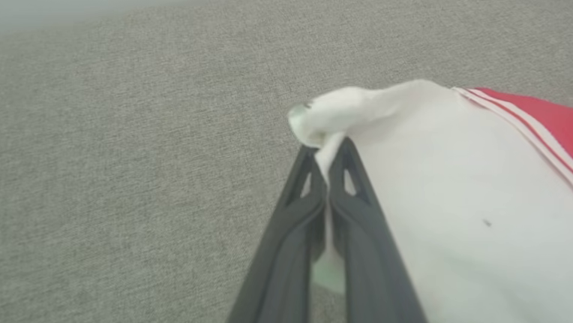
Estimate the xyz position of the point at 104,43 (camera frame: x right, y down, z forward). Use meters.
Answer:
(-0.134, -0.088, 0.285)

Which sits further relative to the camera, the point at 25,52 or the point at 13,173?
the point at 25,52

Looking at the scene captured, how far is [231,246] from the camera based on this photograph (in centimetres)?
19.1

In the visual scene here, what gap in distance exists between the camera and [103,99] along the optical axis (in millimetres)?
248

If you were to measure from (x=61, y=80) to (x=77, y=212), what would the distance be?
107mm

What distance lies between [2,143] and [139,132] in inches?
3.13

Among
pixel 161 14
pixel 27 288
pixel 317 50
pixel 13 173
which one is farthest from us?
pixel 161 14

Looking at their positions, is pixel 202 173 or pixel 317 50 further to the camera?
pixel 317 50

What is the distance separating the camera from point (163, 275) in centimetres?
18.7

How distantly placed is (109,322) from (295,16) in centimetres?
22.6

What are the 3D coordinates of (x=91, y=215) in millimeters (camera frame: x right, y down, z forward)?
(-98, 26, 206)

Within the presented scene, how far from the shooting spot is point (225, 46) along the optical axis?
10.61 inches

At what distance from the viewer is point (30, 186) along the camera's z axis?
0.716ft

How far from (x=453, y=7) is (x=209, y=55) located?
0.198 meters

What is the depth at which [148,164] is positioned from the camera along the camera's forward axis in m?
0.219

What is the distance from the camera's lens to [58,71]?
270 mm

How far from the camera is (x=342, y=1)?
28.9cm
